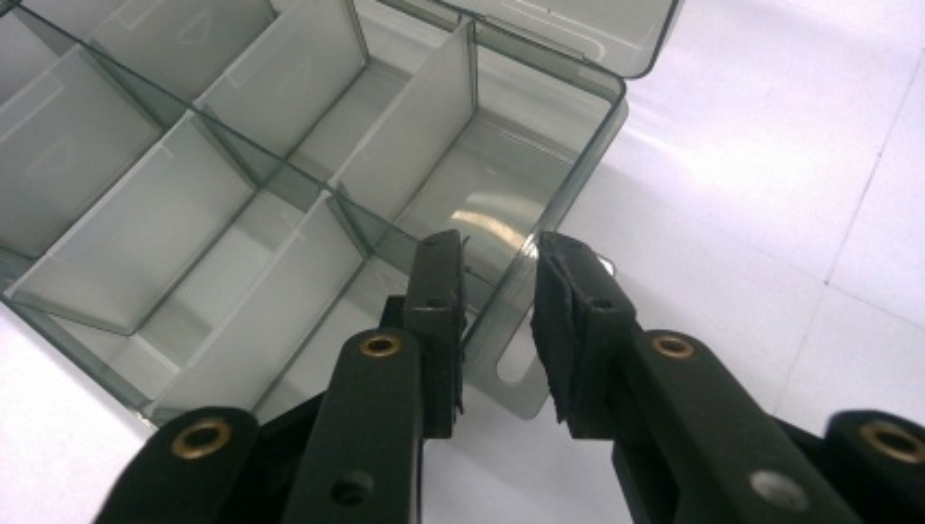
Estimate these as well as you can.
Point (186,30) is 25 millimeters above the table.
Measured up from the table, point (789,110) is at 0 millimeters.
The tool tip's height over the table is 32 millimeters.
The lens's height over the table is 139 millimeters.
